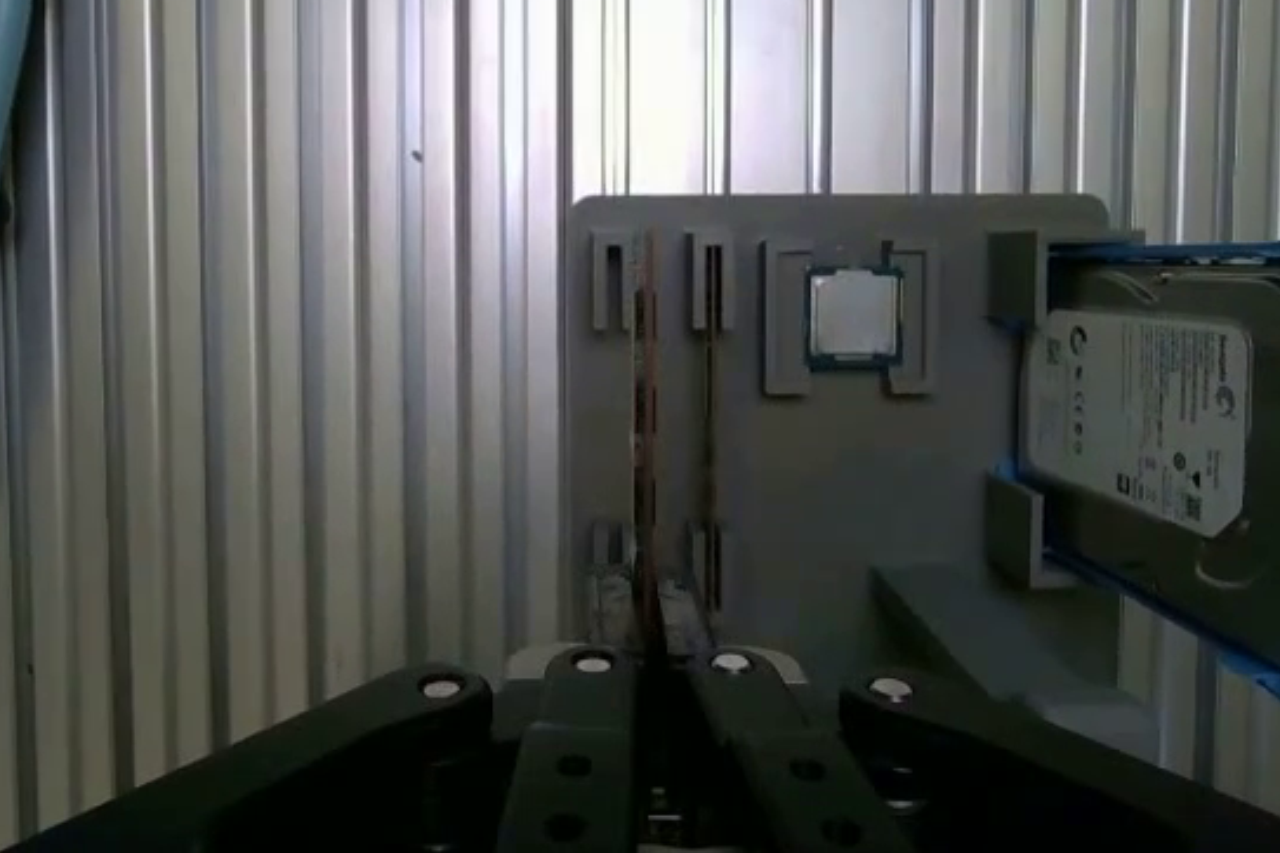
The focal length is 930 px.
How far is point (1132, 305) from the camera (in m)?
0.281
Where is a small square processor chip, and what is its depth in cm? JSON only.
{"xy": [854, 316], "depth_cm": 34.3}
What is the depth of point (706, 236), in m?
0.333
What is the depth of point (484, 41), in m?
0.359
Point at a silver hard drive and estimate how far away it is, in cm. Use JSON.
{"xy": [1163, 415], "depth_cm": 26.7}
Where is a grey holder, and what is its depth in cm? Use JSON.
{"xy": [835, 531], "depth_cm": 35.7}
